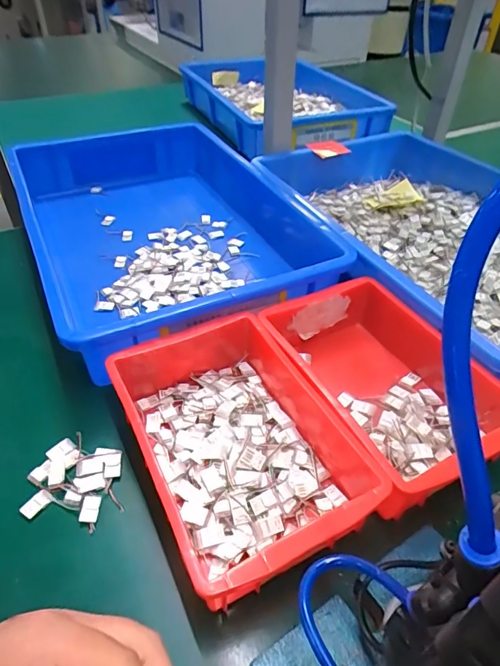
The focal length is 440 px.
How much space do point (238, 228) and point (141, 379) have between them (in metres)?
0.26

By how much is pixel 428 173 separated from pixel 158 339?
463mm

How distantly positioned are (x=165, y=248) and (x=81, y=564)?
0.34m

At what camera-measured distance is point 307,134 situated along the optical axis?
0.67 metres

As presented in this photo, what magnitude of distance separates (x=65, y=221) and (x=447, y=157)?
19.90 inches

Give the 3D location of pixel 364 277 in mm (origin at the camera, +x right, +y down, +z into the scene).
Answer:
(110, -53, 421)

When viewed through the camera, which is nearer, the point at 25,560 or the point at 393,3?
the point at 25,560

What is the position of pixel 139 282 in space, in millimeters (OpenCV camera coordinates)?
(-118, -54, 470)

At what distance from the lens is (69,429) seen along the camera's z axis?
0.35 m

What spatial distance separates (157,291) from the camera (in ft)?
1.54

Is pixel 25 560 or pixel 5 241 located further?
pixel 5 241

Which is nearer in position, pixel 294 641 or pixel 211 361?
pixel 294 641

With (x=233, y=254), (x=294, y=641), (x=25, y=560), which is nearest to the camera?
(x=294, y=641)

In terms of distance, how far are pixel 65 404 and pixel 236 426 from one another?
0.493 ft

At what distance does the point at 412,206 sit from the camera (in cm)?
56.1

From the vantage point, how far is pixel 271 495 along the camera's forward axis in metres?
0.30

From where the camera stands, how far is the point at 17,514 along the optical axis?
12.01 inches

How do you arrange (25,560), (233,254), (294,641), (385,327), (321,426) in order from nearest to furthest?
(294,641) → (25,560) → (321,426) → (385,327) → (233,254)

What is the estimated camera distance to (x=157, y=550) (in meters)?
0.30

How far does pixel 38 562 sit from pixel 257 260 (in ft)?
1.21

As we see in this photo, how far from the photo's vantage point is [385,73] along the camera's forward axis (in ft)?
3.88

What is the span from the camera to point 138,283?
0.47m

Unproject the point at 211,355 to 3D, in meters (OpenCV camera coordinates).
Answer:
(-0.036, 0.021, 0.410)
